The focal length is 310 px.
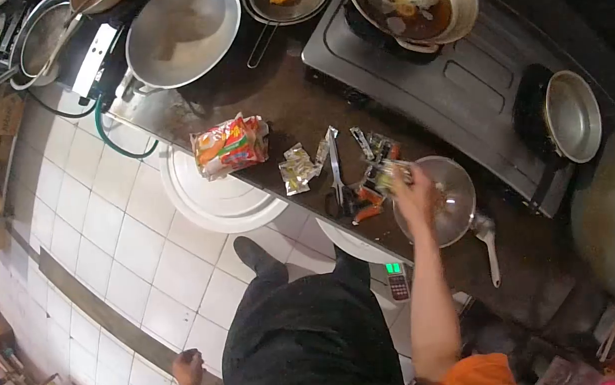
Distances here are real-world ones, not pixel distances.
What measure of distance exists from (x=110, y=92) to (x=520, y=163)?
43.91 inches

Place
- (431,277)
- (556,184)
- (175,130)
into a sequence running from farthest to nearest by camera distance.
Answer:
1. (175,130)
2. (556,184)
3. (431,277)

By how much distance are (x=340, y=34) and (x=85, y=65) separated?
2.425 ft

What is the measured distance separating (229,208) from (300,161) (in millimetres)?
357

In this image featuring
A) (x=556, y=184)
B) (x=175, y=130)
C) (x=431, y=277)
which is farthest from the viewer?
(x=175, y=130)

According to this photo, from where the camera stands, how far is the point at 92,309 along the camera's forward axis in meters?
1.570

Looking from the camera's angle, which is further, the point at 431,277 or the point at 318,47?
the point at 318,47

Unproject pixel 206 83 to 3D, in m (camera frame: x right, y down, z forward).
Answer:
(-0.248, -0.276, 0.705)

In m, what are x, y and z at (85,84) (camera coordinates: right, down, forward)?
(-0.642, -0.332, 0.687)

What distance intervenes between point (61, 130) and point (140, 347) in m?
1.509

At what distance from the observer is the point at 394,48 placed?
21.92 inches

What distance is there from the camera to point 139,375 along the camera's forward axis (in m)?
1.556

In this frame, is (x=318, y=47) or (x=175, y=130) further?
(x=175, y=130)

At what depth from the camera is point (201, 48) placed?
70.6 cm

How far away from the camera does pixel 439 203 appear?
675 millimetres

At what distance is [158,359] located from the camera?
1.521 metres

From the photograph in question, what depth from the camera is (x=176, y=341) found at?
58.80 inches

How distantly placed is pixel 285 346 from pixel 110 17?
92.9 cm

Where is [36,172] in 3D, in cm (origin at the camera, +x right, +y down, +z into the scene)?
(-191.4, -18.2, 153.8)

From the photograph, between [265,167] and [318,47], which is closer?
[318,47]

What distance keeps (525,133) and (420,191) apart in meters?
0.331

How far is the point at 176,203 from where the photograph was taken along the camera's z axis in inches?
38.55

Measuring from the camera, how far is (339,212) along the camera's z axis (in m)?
0.713
